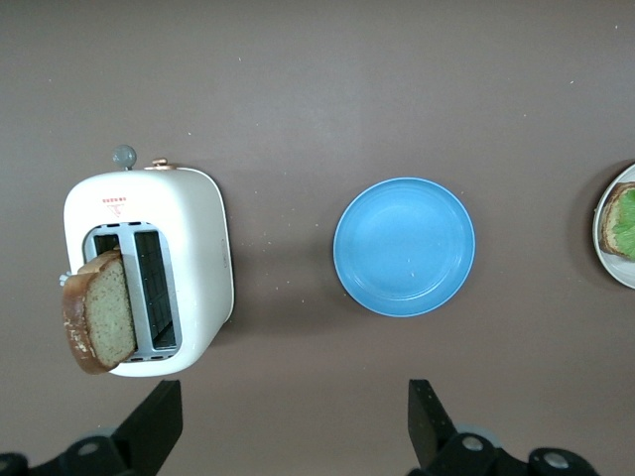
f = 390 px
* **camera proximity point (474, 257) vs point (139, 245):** Point (139, 245)
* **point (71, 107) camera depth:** 520 millimeters
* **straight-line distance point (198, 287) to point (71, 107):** 330 millimeters
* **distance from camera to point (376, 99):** 524 millimeters
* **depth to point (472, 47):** 514 millimeters
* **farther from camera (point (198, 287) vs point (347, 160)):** Point (347, 160)
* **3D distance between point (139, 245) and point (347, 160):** 291 millimeters
